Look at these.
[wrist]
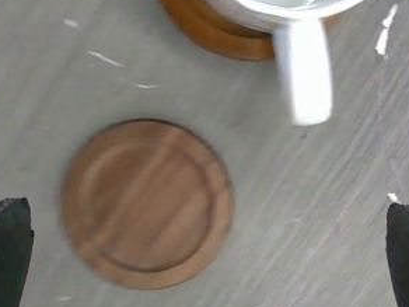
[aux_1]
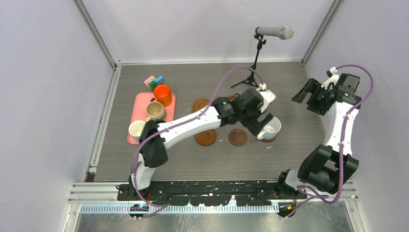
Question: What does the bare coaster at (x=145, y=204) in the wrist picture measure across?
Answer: About 9.0 centimeters across.

